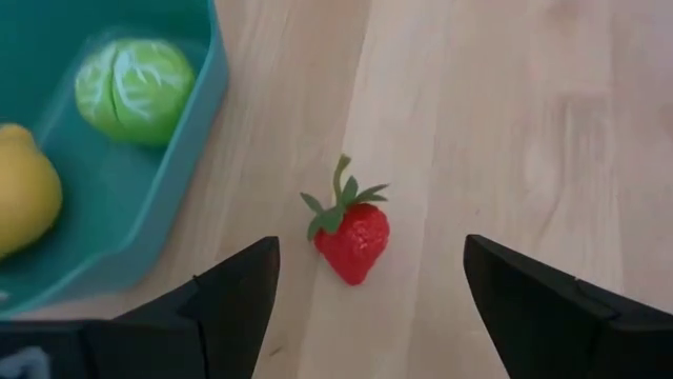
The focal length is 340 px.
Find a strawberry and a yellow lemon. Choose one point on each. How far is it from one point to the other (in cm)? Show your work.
Strawberry: pixel (349, 227), depth ≈ 13.5 cm
Yellow lemon: pixel (32, 194), depth ≈ 13.8 cm
Gap across the image ≈ 13.1 cm
Depth gap = 13.8 - 13.5 = 0.3 cm
Total distance = sqrt(gap across the image^2 + depth gap^2) = sqrt(13.1^2 + 0.3^2) = 13.1 cm
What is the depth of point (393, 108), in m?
0.186
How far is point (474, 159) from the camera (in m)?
0.177
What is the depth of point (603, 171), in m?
0.176
